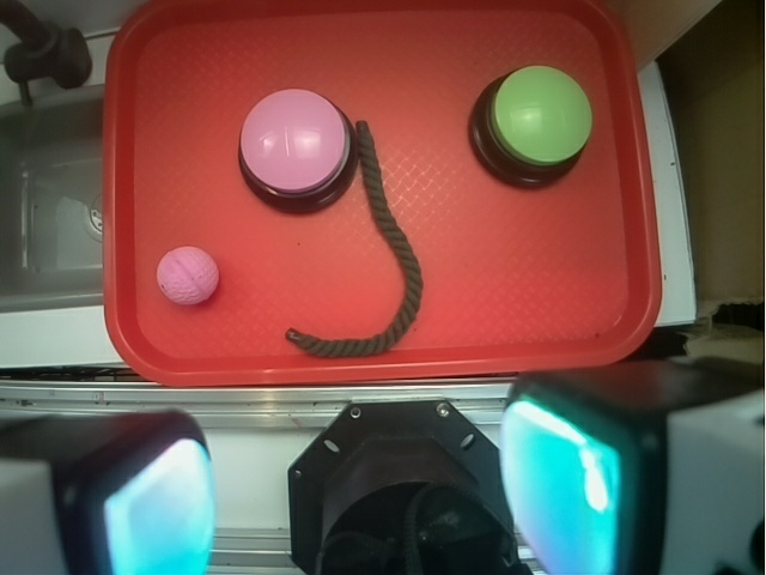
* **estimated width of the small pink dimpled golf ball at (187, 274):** 0.04 m
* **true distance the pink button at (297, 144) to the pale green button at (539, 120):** 0.17 m
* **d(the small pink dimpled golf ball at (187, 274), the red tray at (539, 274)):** 0.26 m
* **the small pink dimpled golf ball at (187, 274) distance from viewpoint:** 0.27 m
